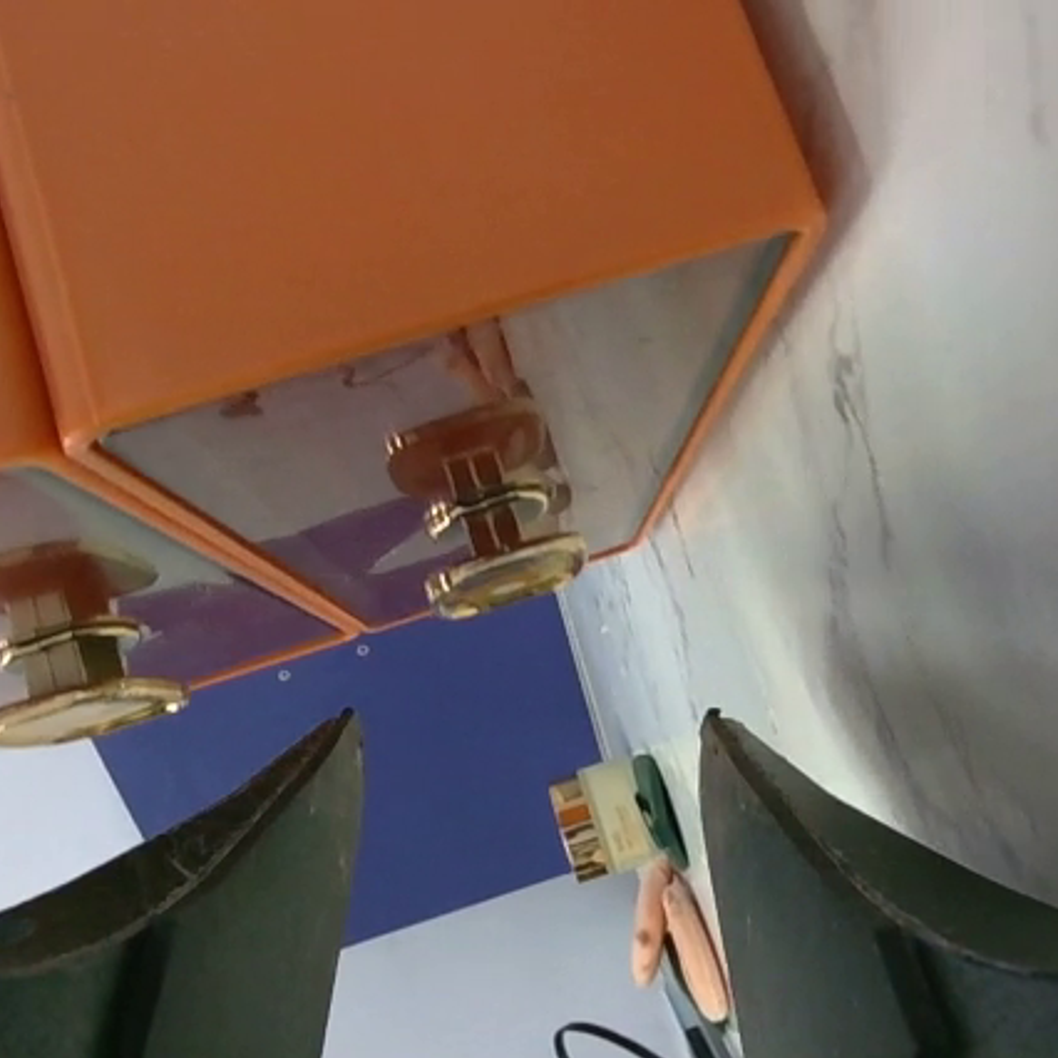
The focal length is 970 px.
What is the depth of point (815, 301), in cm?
10.8
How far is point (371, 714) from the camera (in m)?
0.645
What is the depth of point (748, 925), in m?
0.114
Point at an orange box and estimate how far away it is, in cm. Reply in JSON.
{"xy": [408, 286], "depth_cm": 8.7}
